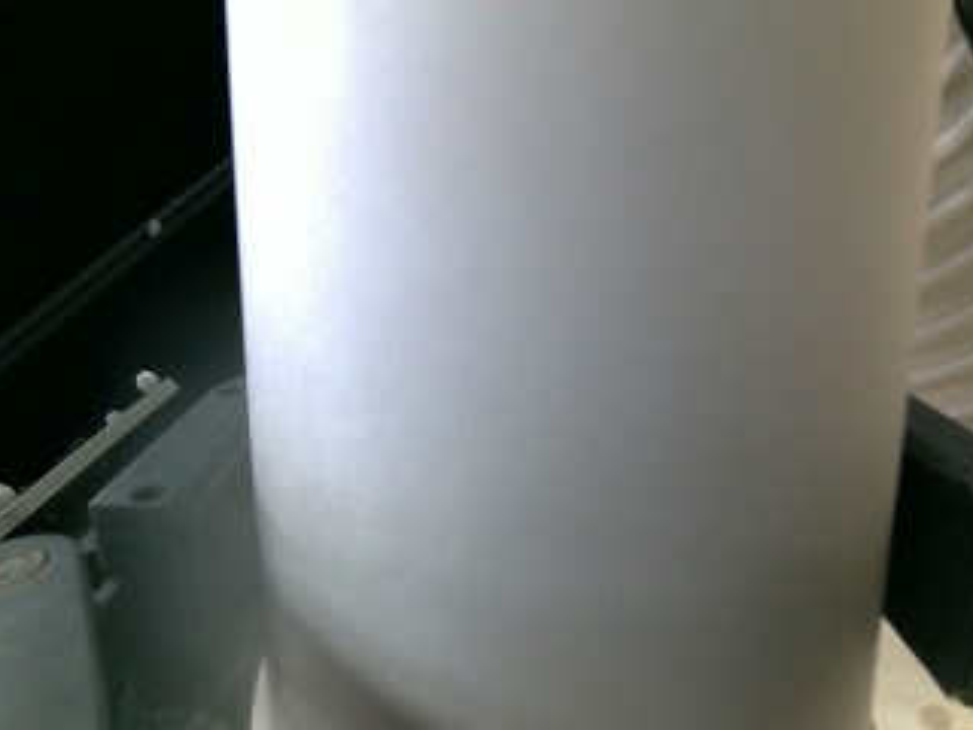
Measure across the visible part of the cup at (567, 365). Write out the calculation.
Physical size ≈ 6.4 cm
Endpoints: (247, 365), (907, 365)
Size in the image = 907 - 247 = 660 px
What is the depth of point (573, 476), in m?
0.05
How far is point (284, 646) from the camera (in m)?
0.07
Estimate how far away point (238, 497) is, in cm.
7.7
